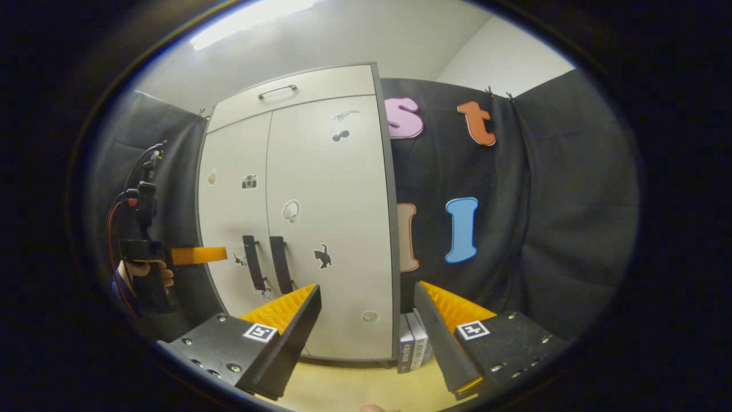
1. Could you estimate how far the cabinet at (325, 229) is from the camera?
363 millimeters
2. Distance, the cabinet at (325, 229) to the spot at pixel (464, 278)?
782 millimeters
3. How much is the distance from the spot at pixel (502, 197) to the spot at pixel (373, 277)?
732 millimeters
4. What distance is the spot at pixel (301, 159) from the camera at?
355 millimeters
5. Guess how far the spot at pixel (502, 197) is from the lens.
692 millimeters
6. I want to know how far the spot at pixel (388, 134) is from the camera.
368 millimeters
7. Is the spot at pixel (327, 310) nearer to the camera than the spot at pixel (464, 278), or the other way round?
The spot at pixel (327, 310)
